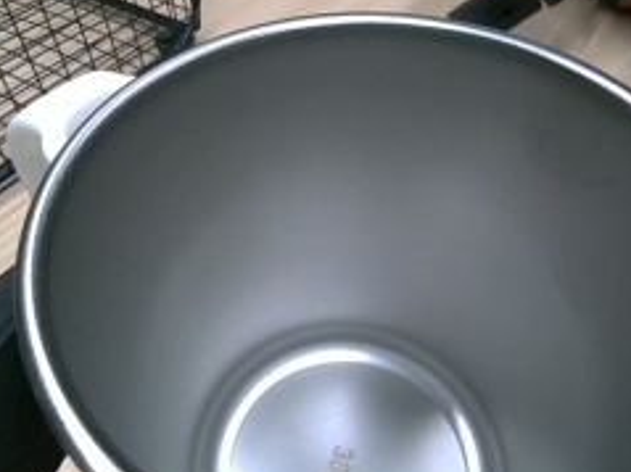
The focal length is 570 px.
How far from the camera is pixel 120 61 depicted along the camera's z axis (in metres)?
0.298

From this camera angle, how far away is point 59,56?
0.305 m

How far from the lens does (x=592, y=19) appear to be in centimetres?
34.1

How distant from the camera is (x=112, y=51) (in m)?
0.304

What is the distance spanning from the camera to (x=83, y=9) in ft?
1.119

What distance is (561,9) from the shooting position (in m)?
0.350

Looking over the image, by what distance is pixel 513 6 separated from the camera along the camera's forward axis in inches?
10.81

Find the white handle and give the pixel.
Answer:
(56,119)
